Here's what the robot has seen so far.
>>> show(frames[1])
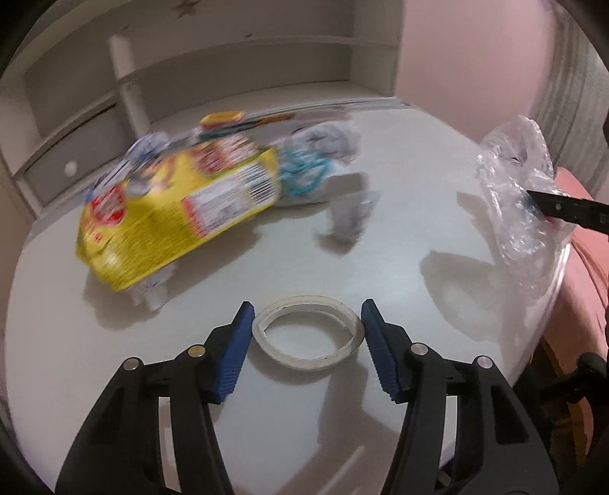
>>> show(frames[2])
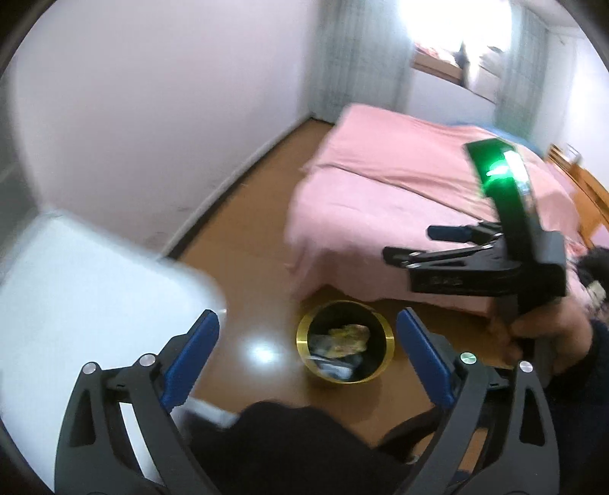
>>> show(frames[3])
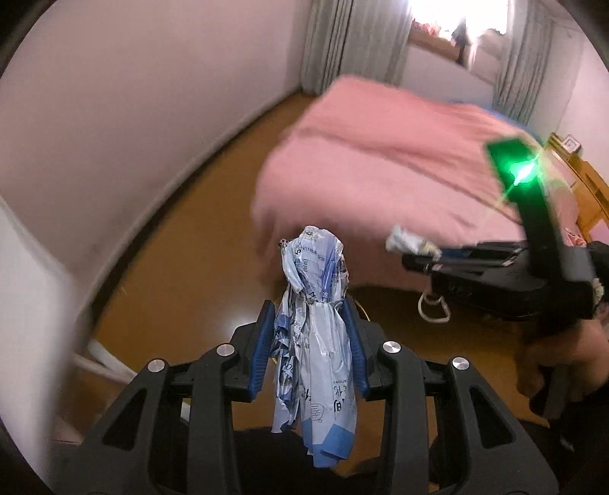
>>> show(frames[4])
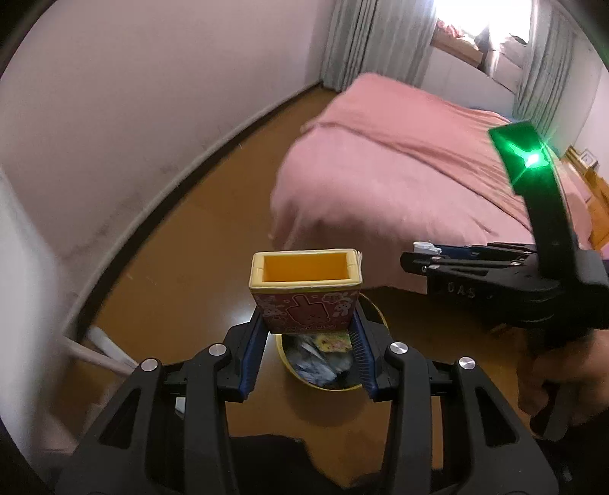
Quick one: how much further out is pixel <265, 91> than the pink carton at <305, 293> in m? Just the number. 1.211
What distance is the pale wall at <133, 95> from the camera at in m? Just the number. 0.466
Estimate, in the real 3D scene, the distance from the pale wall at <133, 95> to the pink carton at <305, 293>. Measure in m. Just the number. 0.824
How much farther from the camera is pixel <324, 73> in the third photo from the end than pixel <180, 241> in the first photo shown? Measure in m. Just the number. 2.012
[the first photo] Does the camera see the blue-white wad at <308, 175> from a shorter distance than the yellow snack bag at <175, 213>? No
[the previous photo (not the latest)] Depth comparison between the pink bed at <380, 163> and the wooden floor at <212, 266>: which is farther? wooden floor
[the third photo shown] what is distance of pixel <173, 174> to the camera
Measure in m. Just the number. 0.927
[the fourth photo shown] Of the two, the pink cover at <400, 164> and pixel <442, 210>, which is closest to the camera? pixel <442, 210>
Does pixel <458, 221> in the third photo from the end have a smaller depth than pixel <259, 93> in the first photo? No
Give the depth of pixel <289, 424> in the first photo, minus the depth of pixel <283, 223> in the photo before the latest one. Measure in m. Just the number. -0.379
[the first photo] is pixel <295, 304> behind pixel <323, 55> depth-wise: No
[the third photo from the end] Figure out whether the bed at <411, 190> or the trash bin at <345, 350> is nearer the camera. trash bin
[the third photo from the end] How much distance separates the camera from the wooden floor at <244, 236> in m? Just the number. 1.146
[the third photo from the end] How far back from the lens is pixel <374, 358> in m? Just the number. 0.653
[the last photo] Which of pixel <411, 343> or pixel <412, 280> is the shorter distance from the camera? pixel <412, 280>
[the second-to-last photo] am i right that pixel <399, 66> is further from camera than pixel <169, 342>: Yes
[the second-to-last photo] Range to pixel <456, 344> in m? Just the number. 0.734
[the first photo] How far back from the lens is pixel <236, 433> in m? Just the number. 0.091
